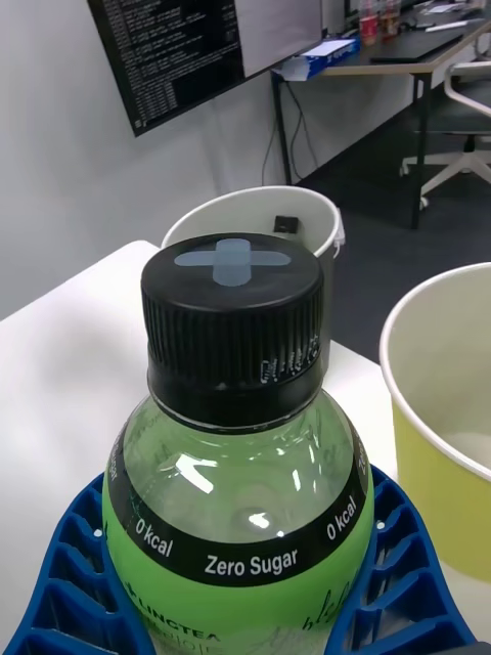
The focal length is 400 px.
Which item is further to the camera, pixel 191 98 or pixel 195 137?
pixel 195 137

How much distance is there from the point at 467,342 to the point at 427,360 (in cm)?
4.4

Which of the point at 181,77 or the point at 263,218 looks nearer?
the point at 263,218

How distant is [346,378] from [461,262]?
1.497 metres

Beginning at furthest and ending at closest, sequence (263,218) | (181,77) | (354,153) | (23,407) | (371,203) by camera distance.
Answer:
1. (354,153)
2. (371,203)
3. (181,77)
4. (23,407)
5. (263,218)

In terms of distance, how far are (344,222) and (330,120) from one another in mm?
796

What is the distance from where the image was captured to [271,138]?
7.407ft

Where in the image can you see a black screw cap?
(233, 308)

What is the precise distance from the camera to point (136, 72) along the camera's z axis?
137.1 centimetres

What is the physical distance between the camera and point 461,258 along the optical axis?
5.854 feet

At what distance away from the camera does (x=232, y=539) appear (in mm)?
81

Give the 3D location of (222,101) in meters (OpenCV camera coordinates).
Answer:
(-0.093, -1.112, 1.936)

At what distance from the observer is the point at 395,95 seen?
2.875m

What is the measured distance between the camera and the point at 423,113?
169.9 centimetres

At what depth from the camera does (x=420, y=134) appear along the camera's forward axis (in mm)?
1758

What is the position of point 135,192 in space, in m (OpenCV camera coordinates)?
(-0.490, -0.638, 1.853)

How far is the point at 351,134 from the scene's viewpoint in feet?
8.945

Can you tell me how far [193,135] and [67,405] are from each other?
165.4cm
